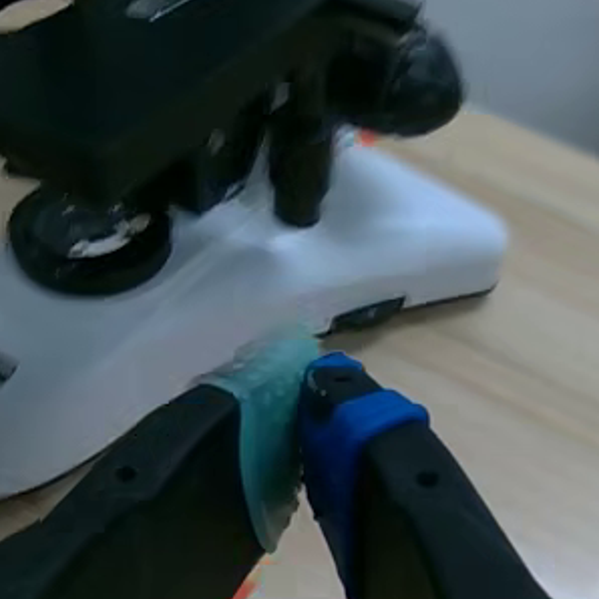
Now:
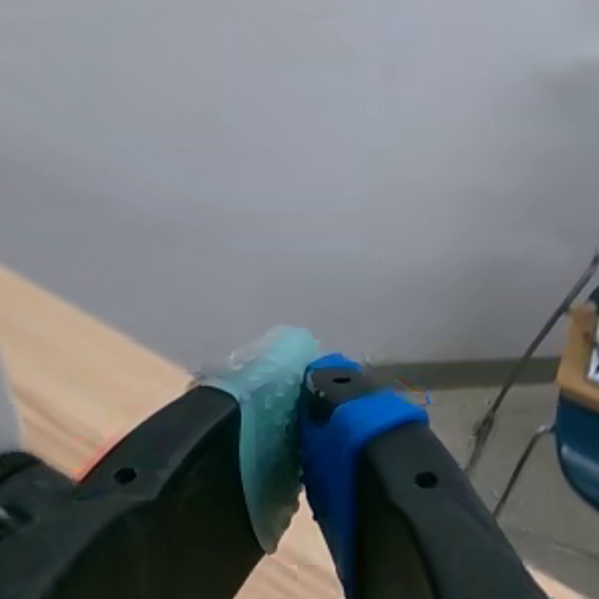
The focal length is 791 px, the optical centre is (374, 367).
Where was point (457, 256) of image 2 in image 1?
[586, 82]
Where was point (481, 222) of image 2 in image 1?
out of view
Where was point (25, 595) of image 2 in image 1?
on the gripper
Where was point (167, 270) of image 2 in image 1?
hidden
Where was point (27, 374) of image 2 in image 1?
hidden
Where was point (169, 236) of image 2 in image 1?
hidden
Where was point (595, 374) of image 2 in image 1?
out of view
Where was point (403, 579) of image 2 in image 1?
on the gripper
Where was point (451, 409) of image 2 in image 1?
hidden
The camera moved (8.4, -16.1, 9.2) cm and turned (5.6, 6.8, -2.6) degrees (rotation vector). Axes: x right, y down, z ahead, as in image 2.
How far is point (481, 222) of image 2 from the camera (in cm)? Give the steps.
Same point in image 1: out of view, so can't triangulate
Depth ≈ 136.5 cm
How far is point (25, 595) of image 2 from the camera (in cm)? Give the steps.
Same point in image 1: it moves with the camera, so can't triangulate
Depth ≈ 6.8 cm
